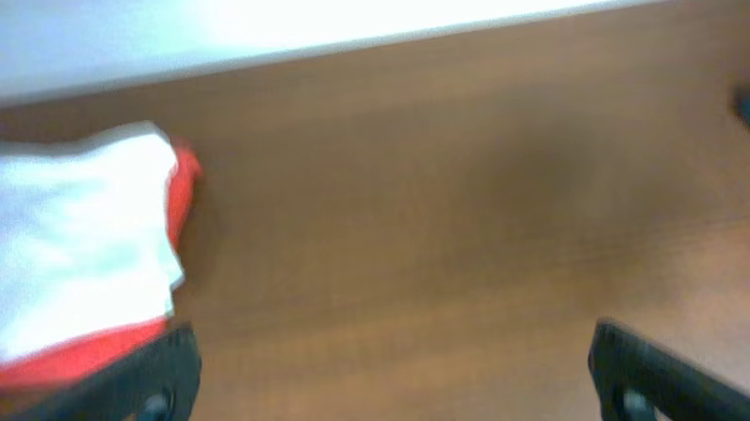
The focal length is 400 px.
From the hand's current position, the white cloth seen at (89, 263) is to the left.
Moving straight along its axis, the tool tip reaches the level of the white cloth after nine inches.
